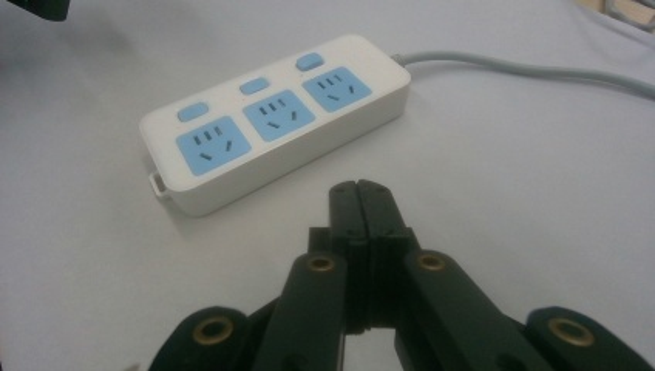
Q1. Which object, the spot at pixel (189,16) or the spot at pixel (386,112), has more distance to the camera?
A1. spot at pixel (189,16)

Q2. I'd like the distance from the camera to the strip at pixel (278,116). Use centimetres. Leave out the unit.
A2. 19.9

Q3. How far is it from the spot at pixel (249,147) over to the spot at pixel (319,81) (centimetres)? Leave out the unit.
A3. 6.8

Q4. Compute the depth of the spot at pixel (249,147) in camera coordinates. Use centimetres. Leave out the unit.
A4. 18.4

